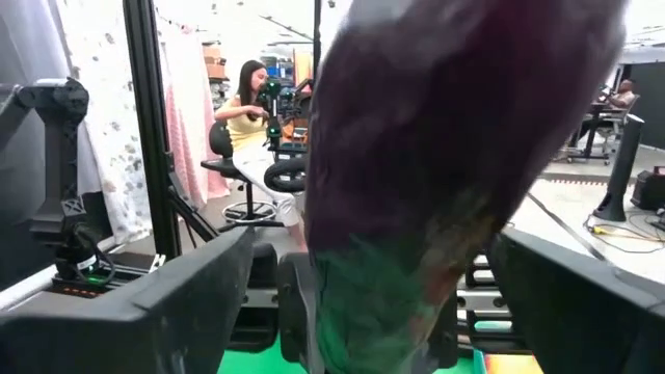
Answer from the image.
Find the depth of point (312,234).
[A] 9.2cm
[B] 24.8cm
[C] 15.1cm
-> [A] 9.2cm
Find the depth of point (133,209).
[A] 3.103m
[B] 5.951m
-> [A] 3.103m
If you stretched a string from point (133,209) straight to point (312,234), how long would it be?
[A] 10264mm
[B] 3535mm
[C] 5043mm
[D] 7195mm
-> [B] 3535mm
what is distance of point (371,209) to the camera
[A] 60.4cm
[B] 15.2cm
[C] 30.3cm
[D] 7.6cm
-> [D] 7.6cm
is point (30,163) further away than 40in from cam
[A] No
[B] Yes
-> [B] Yes
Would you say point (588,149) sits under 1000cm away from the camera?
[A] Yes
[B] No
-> [A] Yes
